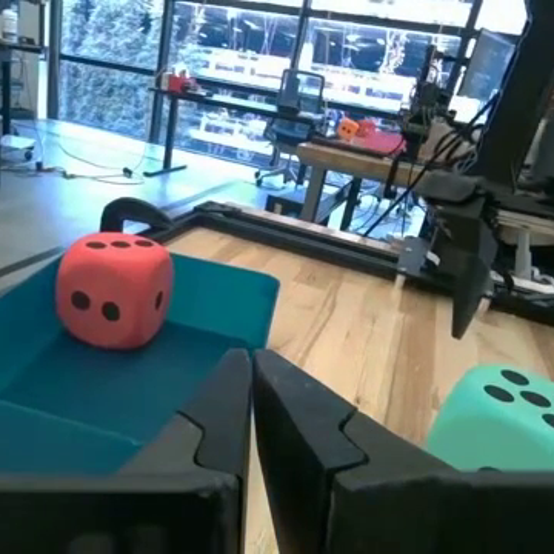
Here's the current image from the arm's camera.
Q1. If a loop walks image rows from top to bottom, which of the turquoise die at column 516, row 423 or the red die at column 116, row 268 does it hit last?
A1. The turquoise die

Q2. To drag the turquoise die at column 516, row 423 away from the red die at column 116, row 268, should I pull it rightward in the picture?
A2. Yes

Q3. If the robot kept only the right half of the image, would the red die at column 116, row 268 still be visible?
A3. No

